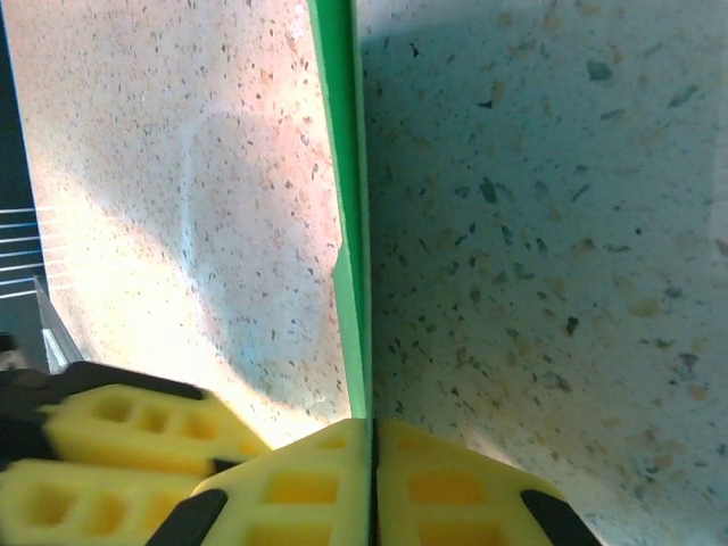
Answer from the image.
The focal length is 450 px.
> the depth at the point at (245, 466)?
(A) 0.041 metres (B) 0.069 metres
(B) 0.069 metres
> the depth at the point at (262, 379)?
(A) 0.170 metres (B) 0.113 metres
(A) 0.170 metres
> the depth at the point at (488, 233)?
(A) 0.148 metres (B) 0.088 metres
(B) 0.088 metres
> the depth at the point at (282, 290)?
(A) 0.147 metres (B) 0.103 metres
(A) 0.147 metres
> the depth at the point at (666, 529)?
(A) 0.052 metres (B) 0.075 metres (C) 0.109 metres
(B) 0.075 metres
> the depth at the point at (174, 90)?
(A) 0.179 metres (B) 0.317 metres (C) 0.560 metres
(A) 0.179 metres
